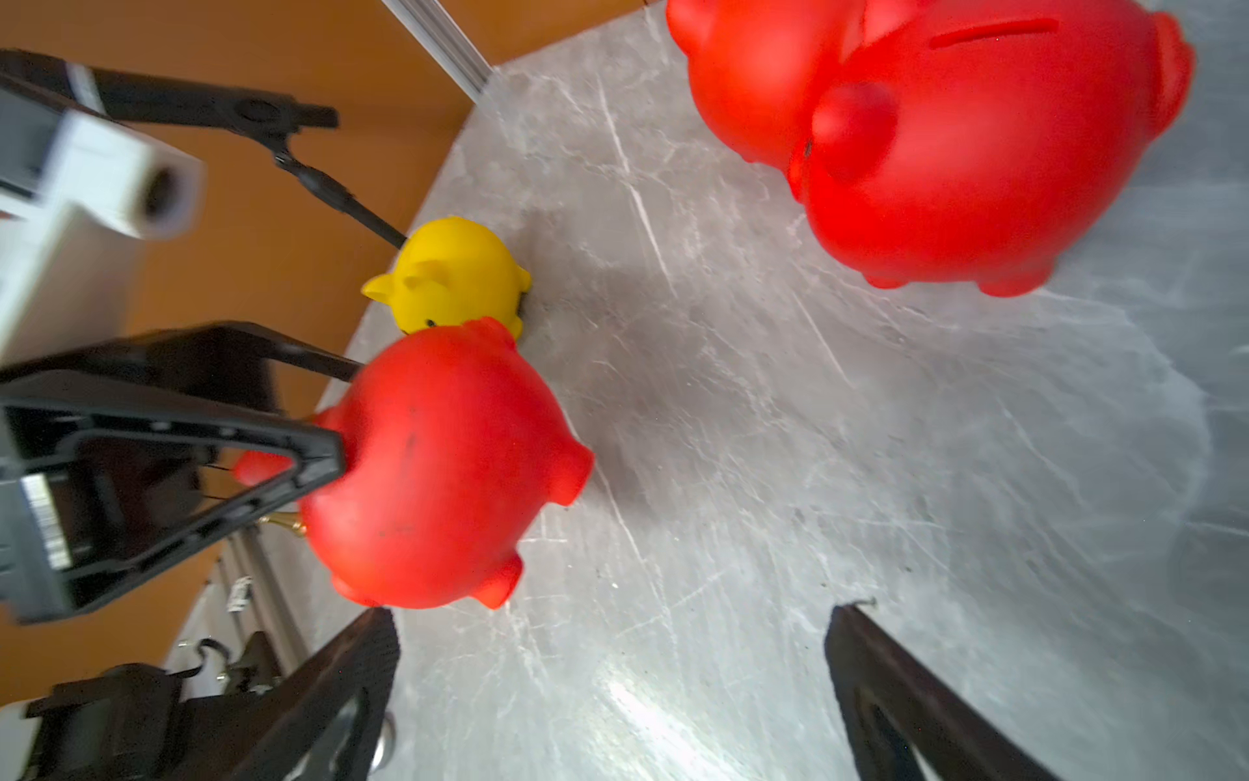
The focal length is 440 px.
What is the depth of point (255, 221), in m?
0.55
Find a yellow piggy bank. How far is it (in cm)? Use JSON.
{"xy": [457, 278], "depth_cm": 34.8}
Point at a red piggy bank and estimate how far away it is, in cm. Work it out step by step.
Position in the image: (462, 448)
Edges: (361, 370), (512, 590)
Span in the image = √((512 − 361)² + (590 − 370)²) = 267 px
True span ≈ 10.5 cm
Depth = focal length × true span / span in the image = 440 × 10.5 / 267 = 17.3 cm
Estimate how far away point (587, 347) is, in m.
0.34
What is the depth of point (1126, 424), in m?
0.17
